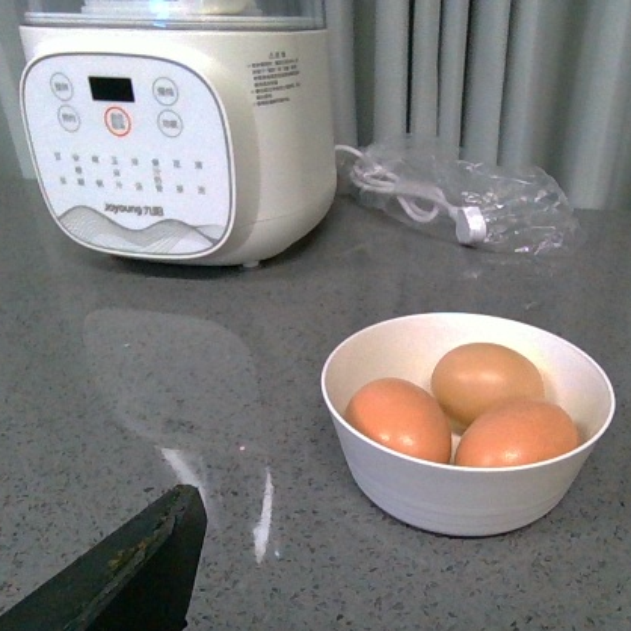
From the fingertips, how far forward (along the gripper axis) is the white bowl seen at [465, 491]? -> About 8.6 cm.
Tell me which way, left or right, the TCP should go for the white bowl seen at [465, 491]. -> Right, no doubt.
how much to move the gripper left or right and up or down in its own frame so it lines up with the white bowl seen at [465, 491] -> The gripper should go 1.9 cm to the right and 7.3 cm down.
